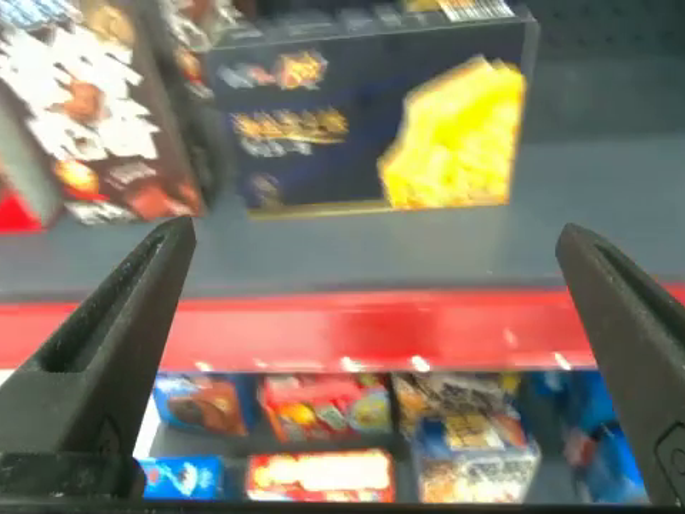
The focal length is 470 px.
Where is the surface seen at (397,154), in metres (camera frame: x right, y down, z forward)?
(0.029, -0.055, 0.252)

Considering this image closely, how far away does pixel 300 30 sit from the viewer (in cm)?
22.2

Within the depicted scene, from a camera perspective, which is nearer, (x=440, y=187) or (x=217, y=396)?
(x=440, y=187)

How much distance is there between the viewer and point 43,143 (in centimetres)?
25.9

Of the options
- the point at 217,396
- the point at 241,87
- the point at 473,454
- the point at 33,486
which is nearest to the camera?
the point at 33,486

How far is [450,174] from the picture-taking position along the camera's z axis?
0.851 ft

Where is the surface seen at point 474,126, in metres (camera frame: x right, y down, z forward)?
(0.067, -0.066, 0.239)

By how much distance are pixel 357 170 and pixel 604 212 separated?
138mm

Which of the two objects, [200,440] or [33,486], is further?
[200,440]

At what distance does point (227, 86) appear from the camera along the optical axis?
0.755ft

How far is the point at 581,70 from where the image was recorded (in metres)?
0.40

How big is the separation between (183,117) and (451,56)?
14.5cm

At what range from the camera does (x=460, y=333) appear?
234mm

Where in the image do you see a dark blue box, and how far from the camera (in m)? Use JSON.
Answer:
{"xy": [374, 129], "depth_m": 0.242}

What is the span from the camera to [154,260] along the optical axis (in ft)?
0.34

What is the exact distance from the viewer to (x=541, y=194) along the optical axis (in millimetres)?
274

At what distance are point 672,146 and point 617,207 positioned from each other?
8.1cm

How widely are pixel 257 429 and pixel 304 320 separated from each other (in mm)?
425
